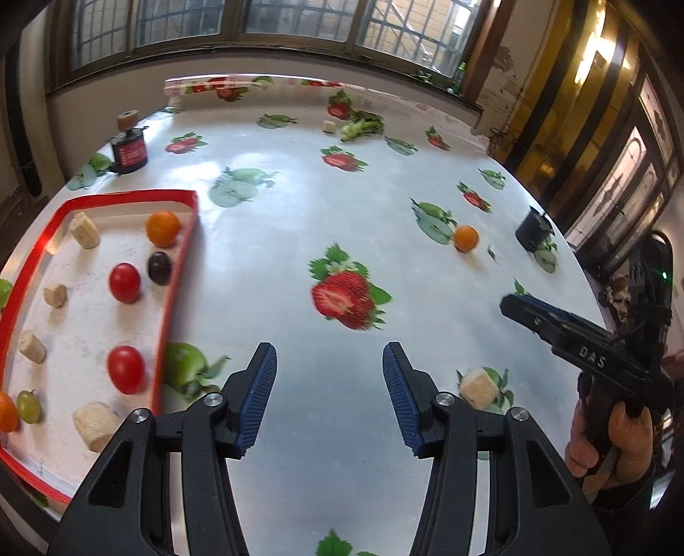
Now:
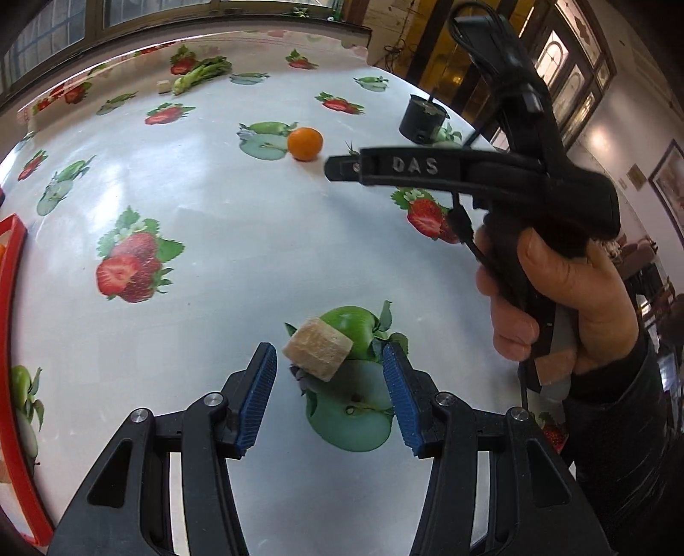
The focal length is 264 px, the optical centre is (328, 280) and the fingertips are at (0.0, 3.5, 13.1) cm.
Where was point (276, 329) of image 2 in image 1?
[452, 373]
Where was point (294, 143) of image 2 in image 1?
[459, 237]
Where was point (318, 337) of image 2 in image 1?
[487, 382]
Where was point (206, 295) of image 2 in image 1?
[410, 339]
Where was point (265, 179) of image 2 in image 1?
[440, 260]
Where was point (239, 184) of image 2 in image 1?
[423, 259]
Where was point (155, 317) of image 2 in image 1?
[373, 346]
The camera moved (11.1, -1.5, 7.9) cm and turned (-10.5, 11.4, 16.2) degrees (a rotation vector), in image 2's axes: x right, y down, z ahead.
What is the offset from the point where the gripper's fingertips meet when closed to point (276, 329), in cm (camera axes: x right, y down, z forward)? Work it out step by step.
Same point in image 1: (452, 373)
Lens distortion: too large to triangulate
Depth by eye ≈ 15.6 cm
Right of the camera = (x − centre x) × depth ÷ focal length = (276 − 328) × 15.6 ÷ 264 = -3.1 cm
Down from the camera = (y − centre y) × depth ÷ focal length = (329 − 280) × 15.6 ÷ 264 = 2.9 cm
Offset = (right, down, depth) − fingertips = (-3.1, 2.9, 15.6) − (0.0, 3.5, 13.1) = (-3.1, -0.6, 2.5) cm
Would closing now pinch that exact spot? no
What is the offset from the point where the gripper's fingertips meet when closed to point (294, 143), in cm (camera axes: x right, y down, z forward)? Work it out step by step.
Same point in image 1: (459, 237)
Lens distortion: too large to triangulate
Depth by eye ≈ 23.0 cm
Right of the camera ≈ -3.3 cm
Down from the camera ≈ -13.2 cm
Offset = (right, down, depth) − fingertips = (-3.3, -13.2, 23.0) − (0.0, 3.5, 13.1) = (-3.3, -16.7, 9.9) cm
Would closing now pinch that exact spot? no
